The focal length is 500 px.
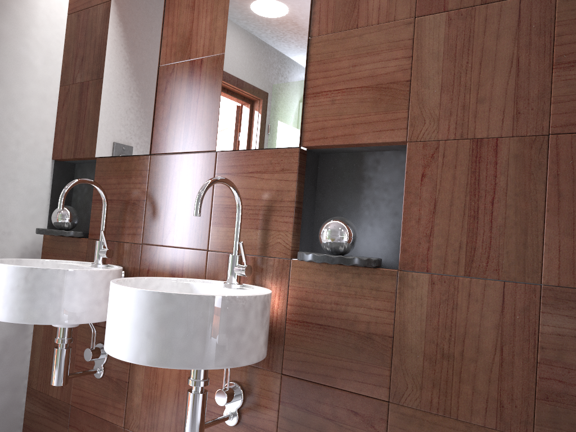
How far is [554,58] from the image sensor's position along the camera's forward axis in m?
1.06

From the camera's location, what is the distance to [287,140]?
144 centimetres

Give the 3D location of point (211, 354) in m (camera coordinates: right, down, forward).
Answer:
(-0.17, 0.31, 1.12)

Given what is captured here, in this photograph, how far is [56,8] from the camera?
2.12 m

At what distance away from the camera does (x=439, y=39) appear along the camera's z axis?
122 cm

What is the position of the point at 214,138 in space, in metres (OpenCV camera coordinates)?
(-0.24, -0.25, 1.60)

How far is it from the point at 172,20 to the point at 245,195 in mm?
737

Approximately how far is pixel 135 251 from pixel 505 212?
1.23m

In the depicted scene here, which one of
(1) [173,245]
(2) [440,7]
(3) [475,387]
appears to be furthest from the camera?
(1) [173,245]

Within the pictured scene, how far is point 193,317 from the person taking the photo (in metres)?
1.11

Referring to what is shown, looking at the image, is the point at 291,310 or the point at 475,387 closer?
the point at 475,387

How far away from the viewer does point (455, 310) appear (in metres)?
1.14

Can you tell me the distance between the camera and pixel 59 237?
204 cm

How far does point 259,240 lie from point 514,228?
0.69 metres

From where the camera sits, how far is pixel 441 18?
3.99ft

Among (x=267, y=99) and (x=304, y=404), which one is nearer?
(x=304, y=404)

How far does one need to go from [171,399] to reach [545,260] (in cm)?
118

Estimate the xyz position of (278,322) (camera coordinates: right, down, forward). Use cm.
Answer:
(-3, 30, 140)

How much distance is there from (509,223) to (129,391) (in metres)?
1.34

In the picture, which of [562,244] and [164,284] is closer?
[562,244]

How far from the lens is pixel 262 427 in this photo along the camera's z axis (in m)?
1.40

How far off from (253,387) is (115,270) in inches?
23.6

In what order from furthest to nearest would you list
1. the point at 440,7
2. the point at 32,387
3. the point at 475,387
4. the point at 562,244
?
the point at 32,387, the point at 440,7, the point at 475,387, the point at 562,244
